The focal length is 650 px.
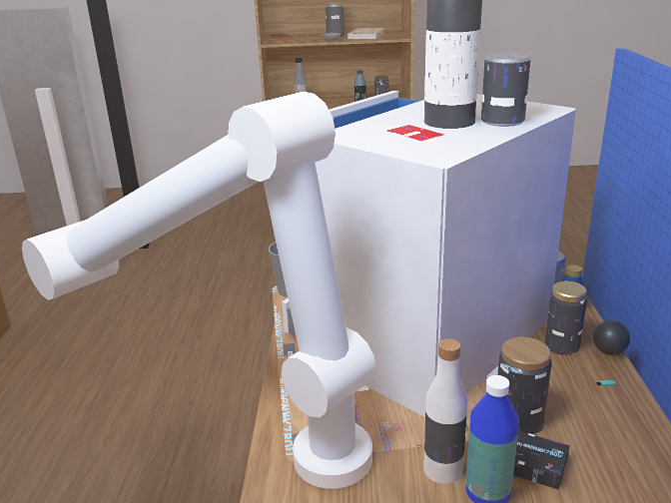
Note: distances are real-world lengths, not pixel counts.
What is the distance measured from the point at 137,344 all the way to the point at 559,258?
1690mm

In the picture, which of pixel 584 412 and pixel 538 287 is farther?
pixel 538 287

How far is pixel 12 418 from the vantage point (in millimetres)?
2134

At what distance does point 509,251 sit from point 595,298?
1.710ft

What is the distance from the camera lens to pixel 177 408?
2.148 m

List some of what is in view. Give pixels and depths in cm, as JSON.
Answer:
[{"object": "ball", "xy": [611, 337], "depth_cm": 122.6}, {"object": "bottle", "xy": [445, 418], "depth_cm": 93.0}, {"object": "can", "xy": [505, 89], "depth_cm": 106.7}, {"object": "box", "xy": [540, 459], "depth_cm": 98.4}]

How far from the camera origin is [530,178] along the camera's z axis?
1.123 metres

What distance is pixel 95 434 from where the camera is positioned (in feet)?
6.725

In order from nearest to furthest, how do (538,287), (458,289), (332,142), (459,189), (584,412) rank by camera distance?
(332,142), (459,189), (458,289), (584,412), (538,287)

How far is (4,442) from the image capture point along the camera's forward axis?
6.668 feet

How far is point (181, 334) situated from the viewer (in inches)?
100.32

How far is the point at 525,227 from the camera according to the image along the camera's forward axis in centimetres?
116.3

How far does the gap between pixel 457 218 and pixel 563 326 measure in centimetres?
41.0

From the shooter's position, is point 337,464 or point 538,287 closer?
point 337,464

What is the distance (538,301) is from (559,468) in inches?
16.28

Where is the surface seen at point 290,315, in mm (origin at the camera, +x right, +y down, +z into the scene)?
(-92, 131, 1325)

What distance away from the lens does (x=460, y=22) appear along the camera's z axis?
1023 mm

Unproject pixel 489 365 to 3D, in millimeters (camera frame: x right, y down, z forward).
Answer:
(287, 213, 1214)
